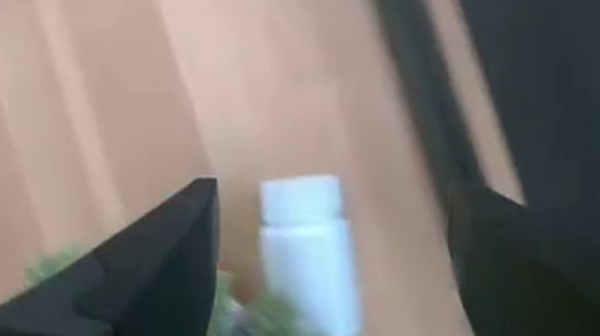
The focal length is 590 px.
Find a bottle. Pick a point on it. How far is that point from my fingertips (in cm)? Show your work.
Where the fingertips would meet: pixel (329, 221), depth ≈ 10.9 cm
Bottle: pixel (304, 239), depth ≈ 24.9 cm
Ahead = object depth − fingertip depth = 24.9 − 10.9 = 14.0 cm
Right of the fingertips ≈ 0.3 cm
Down from the fingertips ≈ 3.1 cm
Distance = √(ahead² + right² + down²) = √(14.0² + 0.3² + 3.1²) = 14.3 cm
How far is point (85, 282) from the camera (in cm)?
6.7
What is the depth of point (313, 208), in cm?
25.4
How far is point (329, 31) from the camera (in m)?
0.287
